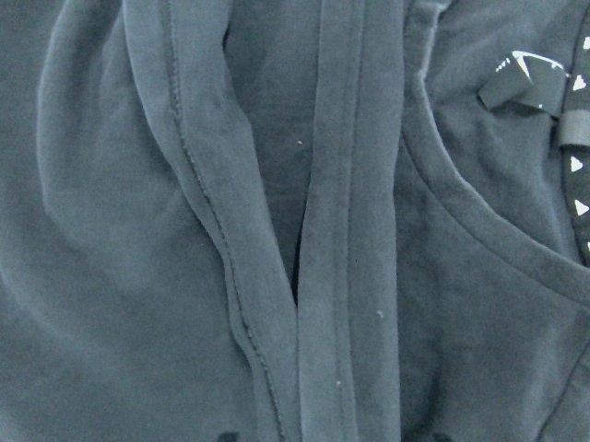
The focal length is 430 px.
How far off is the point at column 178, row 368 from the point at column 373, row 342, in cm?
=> Close to 8.8 cm.
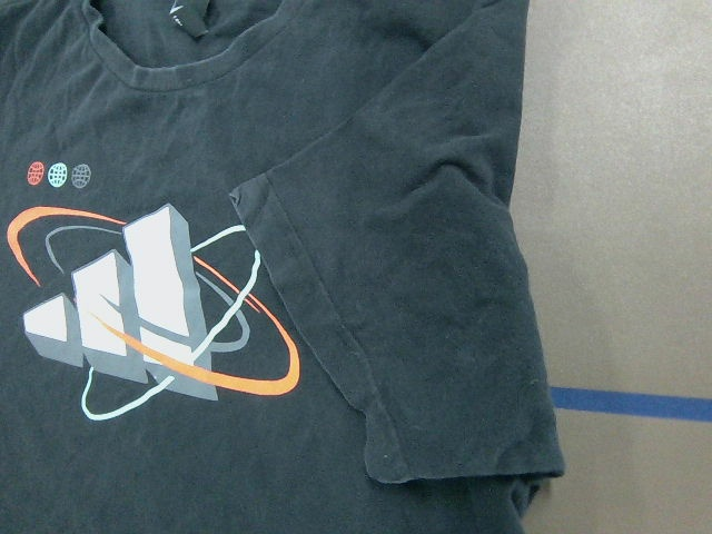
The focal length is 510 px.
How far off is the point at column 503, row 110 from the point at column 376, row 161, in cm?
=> Close to 6.9 cm.
